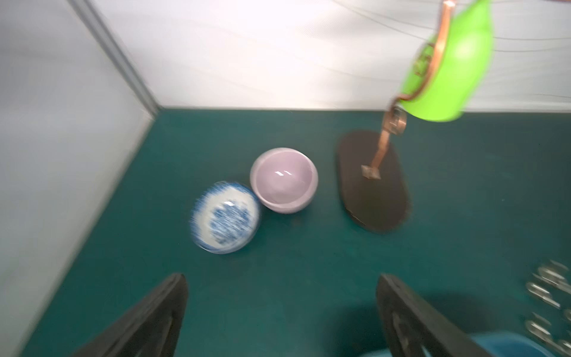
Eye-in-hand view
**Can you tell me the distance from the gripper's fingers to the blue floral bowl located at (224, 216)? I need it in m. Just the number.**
0.299

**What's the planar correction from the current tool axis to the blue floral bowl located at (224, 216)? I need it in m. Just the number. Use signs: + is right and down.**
-0.109, 0.146

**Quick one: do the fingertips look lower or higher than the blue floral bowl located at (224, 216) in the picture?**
lower

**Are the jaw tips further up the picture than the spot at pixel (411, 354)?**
yes

